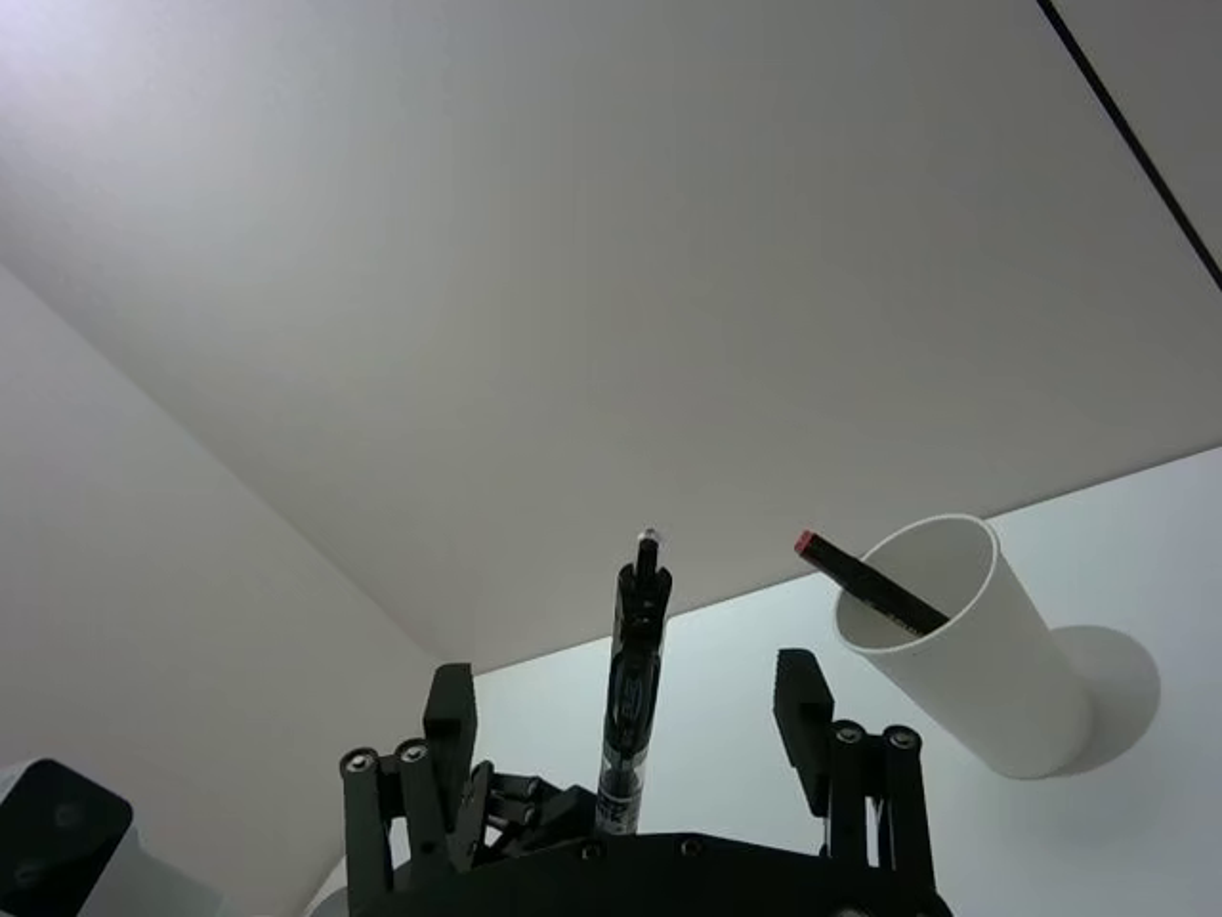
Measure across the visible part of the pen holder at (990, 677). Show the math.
Physical span ≈ 13.5 cm
Opposite edges: (890, 538), (1029, 777)
Span in the image = √((1029 − 890)² + (777 − 538)²) = 276 px
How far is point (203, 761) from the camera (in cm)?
79.2
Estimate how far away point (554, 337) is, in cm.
59.9
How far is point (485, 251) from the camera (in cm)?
57.4
